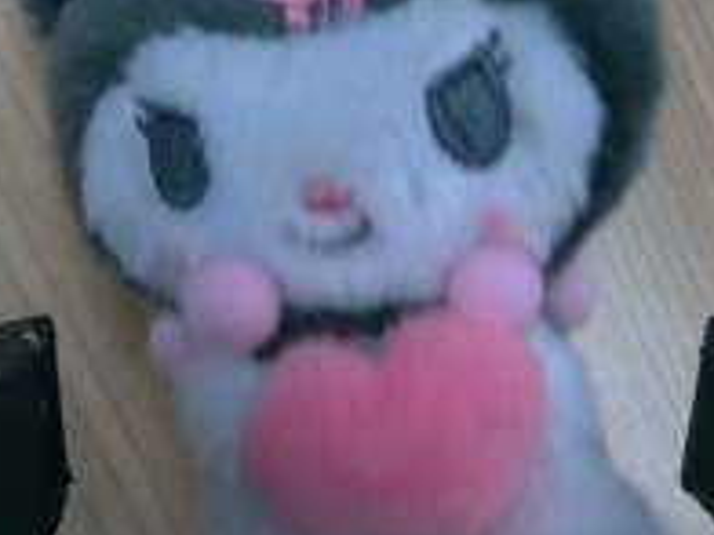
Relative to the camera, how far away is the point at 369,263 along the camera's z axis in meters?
0.09

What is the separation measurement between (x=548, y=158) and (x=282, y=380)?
0.126 feet

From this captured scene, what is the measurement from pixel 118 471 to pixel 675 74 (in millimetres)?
112

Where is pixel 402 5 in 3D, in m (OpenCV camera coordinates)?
(0.005, -0.028, 0.088)

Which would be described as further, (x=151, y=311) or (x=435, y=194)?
(x=151, y=311)

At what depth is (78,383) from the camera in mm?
123

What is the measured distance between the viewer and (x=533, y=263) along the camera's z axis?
83 millimetres

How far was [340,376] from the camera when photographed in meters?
0.08

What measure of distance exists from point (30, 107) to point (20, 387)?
0.06 meters

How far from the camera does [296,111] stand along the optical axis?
0.286 feet

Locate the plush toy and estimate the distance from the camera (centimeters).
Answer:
[355,296], 8.7 centimeters

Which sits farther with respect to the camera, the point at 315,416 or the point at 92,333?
the point at 92,333

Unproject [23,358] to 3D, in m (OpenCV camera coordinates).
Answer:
(-0.036, 0.010, 0.083)

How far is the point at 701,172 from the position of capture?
13.5 centimetres

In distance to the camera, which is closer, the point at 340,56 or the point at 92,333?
the point at 340,56

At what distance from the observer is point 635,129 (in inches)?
3.65

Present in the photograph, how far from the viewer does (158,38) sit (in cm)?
9.2

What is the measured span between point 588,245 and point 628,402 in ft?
0.09
